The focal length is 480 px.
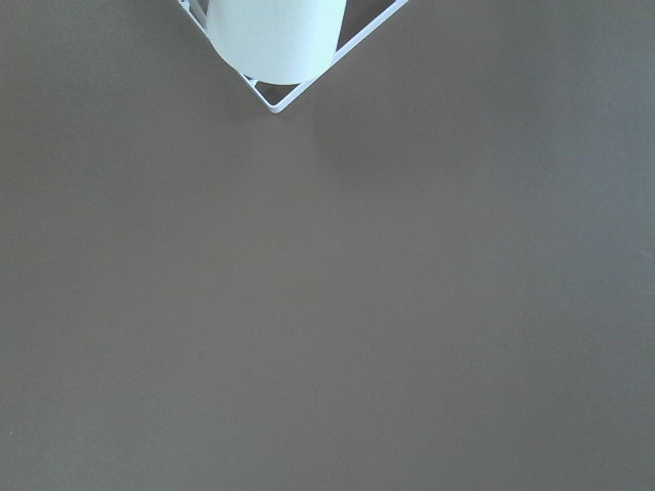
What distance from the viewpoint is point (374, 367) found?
353 mm

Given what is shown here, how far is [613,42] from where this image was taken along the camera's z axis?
1.162 feet

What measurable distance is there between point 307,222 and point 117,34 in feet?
0.667

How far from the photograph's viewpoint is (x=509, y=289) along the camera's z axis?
1.158 feet

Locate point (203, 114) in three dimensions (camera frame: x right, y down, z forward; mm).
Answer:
(-94, -101, 358)

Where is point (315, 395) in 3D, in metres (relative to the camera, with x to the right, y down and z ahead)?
(-0.009, 0.109, 0.354)

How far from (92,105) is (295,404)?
272 mm

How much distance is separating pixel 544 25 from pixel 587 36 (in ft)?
0.109

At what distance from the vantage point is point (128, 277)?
1.171 ft

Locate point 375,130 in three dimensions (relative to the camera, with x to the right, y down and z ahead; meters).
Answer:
(0.035, -0.088, 0.355)

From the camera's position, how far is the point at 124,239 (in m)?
0.357

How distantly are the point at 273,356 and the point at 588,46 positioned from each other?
330 millimetres

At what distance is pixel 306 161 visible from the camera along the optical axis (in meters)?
0.356

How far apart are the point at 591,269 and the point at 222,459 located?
1.010ft

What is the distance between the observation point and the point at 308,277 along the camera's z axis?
1.165 feet

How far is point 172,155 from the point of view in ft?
1.173

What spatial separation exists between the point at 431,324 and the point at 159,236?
0.213 metres

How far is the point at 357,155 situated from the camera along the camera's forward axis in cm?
35.5
